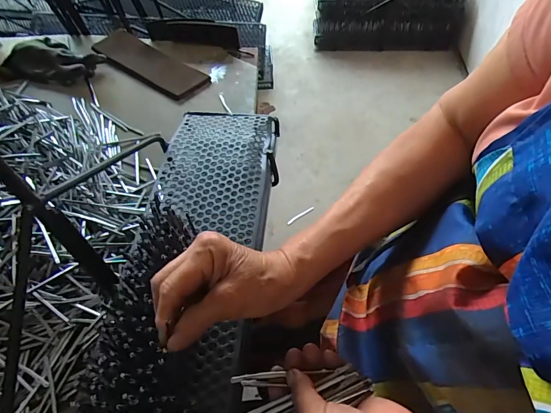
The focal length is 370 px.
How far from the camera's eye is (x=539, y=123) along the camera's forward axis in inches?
8.33

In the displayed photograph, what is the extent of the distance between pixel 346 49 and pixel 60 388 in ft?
5.292

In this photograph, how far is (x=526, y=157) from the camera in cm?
21.2

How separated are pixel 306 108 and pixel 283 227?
1.913ft

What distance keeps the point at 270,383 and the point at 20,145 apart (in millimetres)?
540

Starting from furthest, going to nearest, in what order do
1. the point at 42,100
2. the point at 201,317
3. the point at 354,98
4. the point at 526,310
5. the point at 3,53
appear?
1. the point at 354,98
2. the point at 3,53
3. the point at 42,100
4. the point at 201,317
5. the point at 526,310

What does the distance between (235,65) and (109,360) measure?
0.601 m

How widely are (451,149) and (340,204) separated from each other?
0.109 metres

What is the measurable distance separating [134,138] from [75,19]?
0.343 meters

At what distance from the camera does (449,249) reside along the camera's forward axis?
0.287 metres

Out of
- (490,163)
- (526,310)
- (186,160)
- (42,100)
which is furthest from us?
(42,100)

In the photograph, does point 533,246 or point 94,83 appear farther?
point 94,83

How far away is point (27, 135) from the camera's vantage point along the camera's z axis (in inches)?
24.03

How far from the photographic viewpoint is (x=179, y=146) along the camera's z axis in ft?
1.715

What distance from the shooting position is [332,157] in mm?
1332

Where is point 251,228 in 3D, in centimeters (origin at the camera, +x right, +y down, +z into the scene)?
(-2.9, 2.6, 44.4)

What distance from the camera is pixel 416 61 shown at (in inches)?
62.40

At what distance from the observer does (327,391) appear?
31.7cm

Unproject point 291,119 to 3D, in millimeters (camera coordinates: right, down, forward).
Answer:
(60, -335, 1443)

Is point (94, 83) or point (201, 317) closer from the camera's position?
point (201, 317)

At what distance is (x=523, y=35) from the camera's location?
0.818 ft

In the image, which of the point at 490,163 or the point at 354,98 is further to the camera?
the point at 354,98

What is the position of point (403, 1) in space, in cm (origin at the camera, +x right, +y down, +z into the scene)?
(52.3, -83.7, 152.8)
